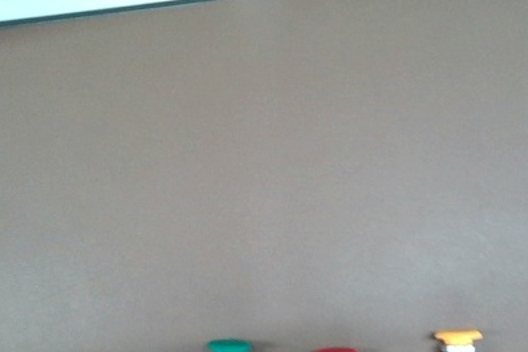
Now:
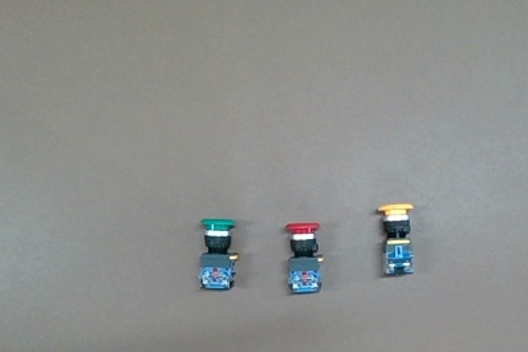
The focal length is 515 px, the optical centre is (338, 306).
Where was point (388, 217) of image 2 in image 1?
[448, 347]
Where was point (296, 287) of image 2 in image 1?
out of view
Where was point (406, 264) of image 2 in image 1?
out of view
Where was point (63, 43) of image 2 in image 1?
[56, 123]
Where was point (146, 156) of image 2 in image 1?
[146, 258]
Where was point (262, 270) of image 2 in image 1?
out of view
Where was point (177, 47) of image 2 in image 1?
[190, 129]
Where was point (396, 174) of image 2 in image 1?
[458, 289]
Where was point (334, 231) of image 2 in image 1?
out of view
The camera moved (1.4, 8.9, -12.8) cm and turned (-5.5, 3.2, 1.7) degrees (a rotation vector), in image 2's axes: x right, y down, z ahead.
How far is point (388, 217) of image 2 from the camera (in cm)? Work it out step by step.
Match in image 1: (448, 347)
Lens distortion: small
With the camera's turn undone = (448, 347) rotated by (5.5, -3.2, -1.7) degrees = (418, 294)
Shift in y = 294 - 217 = 77 px
Pixels from centre = 294 - 306 = -12 px
Depth = (focal length * move down - pixels from centre * move ahead) / shift = (515 * 8.9 - (-12) * (-12.8)) / 77 = (4583.5 - 153.6) / 77 = 4429.9 / 77 = 57.5 cm
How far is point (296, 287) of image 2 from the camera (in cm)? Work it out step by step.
Match in image 1: out of view, so can't triangulate
Estimated depth ~ 57.7 cm
